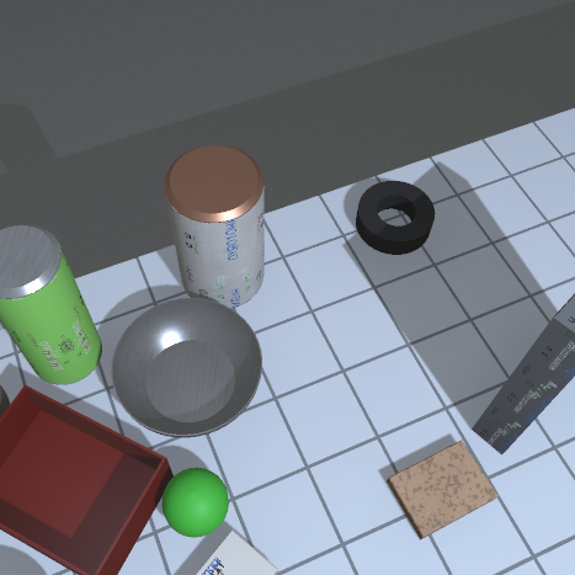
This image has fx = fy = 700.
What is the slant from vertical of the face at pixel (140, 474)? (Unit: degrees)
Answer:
90 degrees
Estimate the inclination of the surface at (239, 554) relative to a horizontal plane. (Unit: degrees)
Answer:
0 degrees
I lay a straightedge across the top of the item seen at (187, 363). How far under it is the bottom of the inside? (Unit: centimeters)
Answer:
3 cm
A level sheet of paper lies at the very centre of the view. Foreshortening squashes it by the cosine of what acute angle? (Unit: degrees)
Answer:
31 degrees
